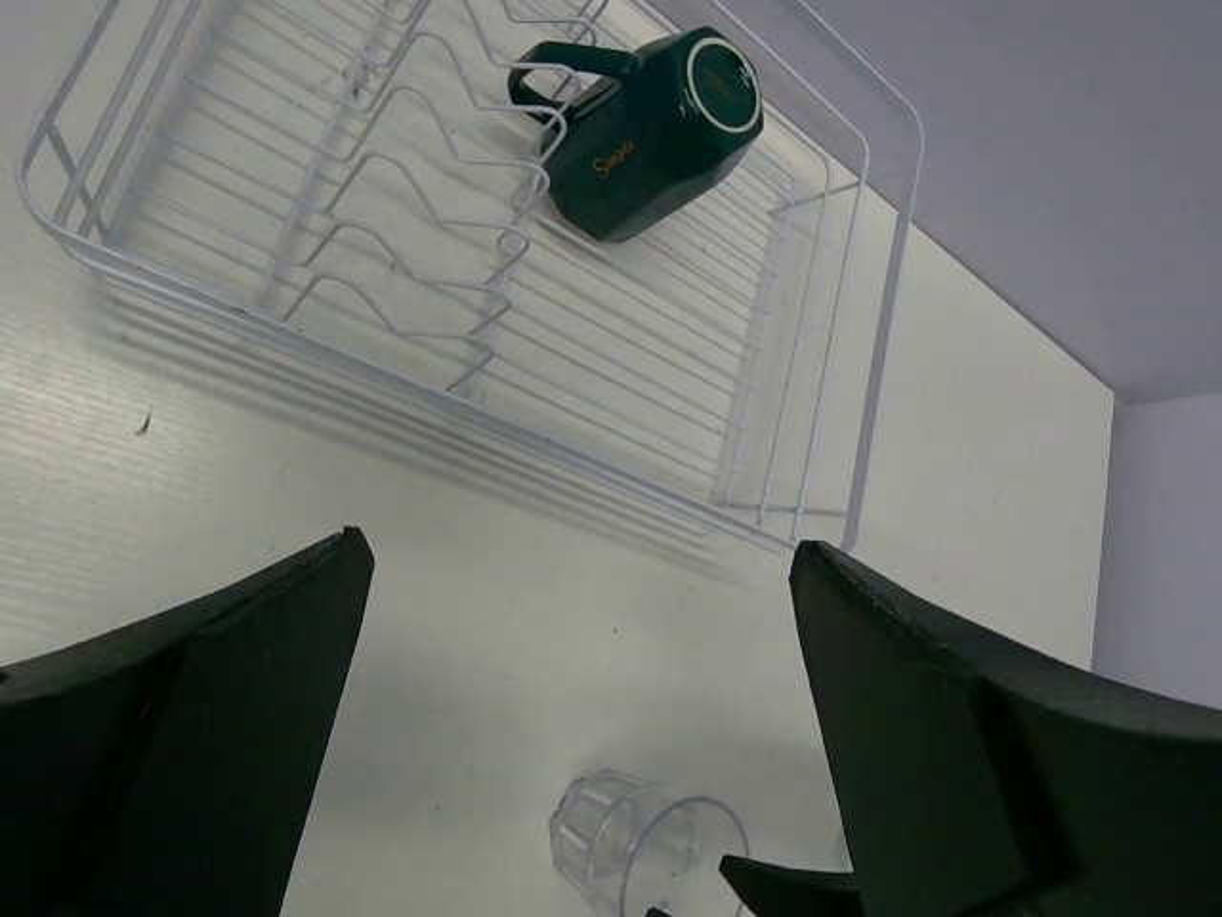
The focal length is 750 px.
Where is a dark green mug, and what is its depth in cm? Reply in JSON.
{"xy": [673, 115], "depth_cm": 35.6}
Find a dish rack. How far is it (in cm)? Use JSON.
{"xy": [312, 176], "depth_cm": 38.3}
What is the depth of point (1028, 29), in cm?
46.7
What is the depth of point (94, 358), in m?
0.33
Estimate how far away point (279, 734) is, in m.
0.11
